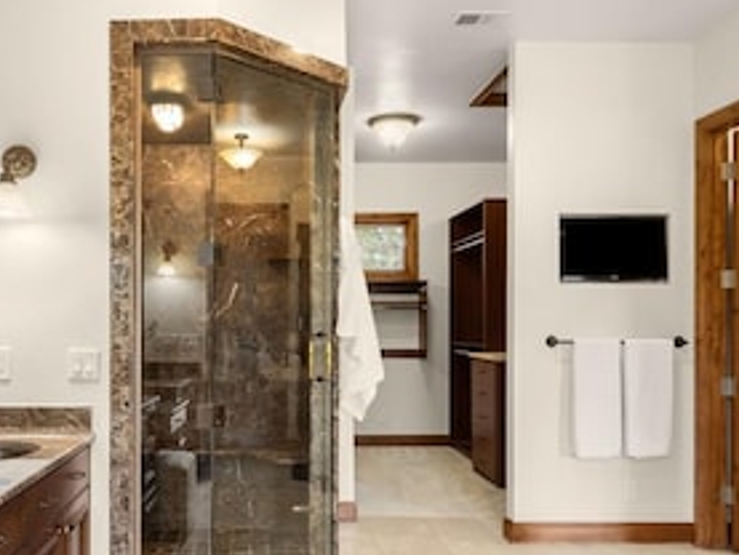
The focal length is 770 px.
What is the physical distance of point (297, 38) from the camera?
3.25 meters

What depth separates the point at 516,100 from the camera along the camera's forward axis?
15.4 feet

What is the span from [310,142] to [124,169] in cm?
89

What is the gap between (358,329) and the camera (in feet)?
11.1

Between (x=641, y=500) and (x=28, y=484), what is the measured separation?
12.1ft

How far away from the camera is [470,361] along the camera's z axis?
679cm

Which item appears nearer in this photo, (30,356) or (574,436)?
(30,356)

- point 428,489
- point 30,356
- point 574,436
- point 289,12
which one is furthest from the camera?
point 428,489

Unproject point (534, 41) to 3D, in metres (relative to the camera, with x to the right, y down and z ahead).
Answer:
(0.90, -1.34, 4.66)

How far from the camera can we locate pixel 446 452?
24.0 ft

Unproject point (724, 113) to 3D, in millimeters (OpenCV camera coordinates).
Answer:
(1833, -853, 4453)

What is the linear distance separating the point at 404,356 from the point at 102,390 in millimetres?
5109

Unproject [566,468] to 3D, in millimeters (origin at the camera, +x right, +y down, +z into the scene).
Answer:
(1096, 1104, 4544)

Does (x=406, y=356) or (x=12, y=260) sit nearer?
(x=12, y=260)

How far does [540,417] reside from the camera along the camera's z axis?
4534 mm

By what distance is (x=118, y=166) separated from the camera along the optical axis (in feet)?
8.95

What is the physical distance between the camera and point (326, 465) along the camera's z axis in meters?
3.32

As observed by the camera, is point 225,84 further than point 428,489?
No

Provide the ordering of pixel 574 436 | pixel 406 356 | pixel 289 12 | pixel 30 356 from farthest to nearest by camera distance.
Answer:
pixel 406 356, pixel 574 436, pixel 289 12, pixel 30 356

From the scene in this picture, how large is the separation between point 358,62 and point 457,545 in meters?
2.98

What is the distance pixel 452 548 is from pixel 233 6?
10.0 ft

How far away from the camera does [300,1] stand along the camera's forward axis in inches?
129

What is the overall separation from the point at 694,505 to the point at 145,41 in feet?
12.7
